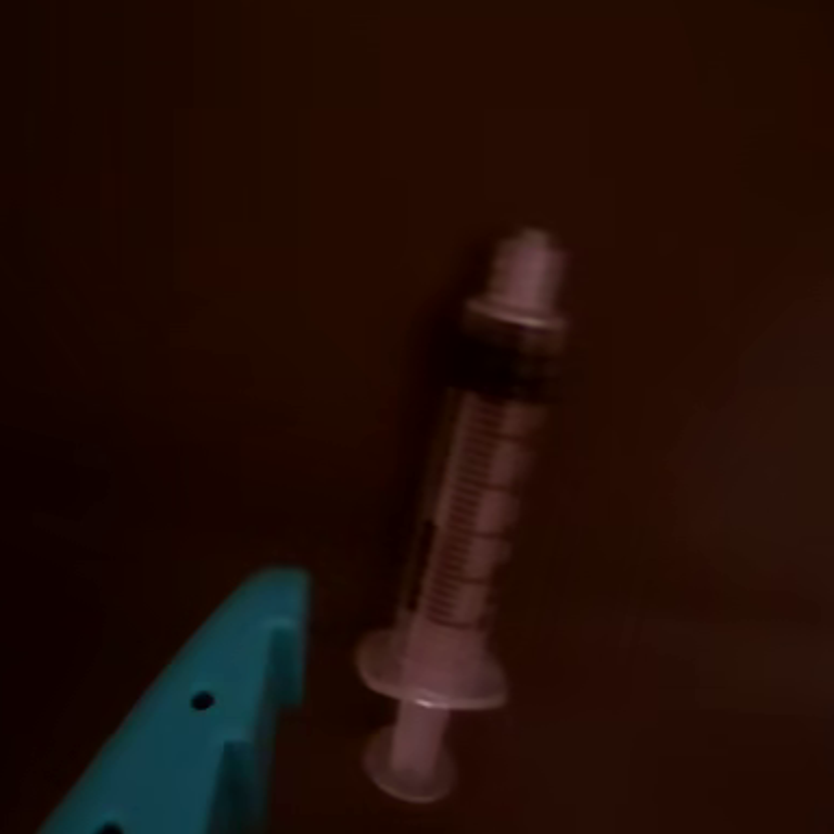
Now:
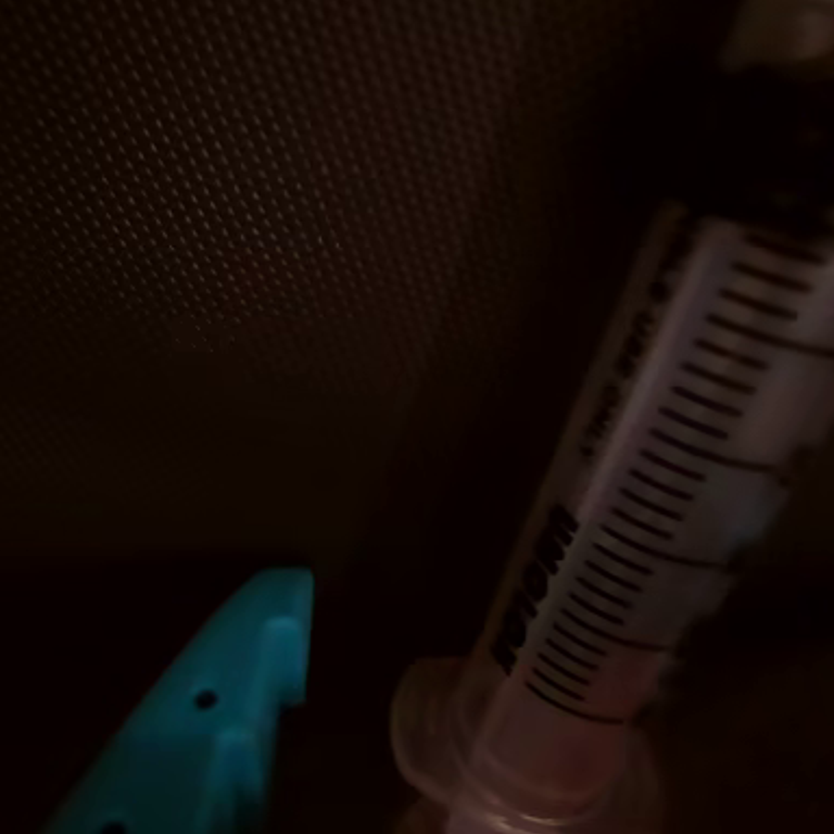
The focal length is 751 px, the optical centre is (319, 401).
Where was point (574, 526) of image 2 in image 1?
moved
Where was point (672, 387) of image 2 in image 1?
moved
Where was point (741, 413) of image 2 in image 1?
moved
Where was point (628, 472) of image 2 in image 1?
moved
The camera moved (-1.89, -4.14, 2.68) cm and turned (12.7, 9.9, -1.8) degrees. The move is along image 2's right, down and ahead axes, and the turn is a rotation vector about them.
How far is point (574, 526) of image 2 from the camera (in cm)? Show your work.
In image 1: it moved, so can't triangulate
Depth ≈ 9.3 cm
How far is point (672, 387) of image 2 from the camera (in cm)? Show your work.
In image 1: it moved, so can't triangulate
Depth ≈ 8.3 cm
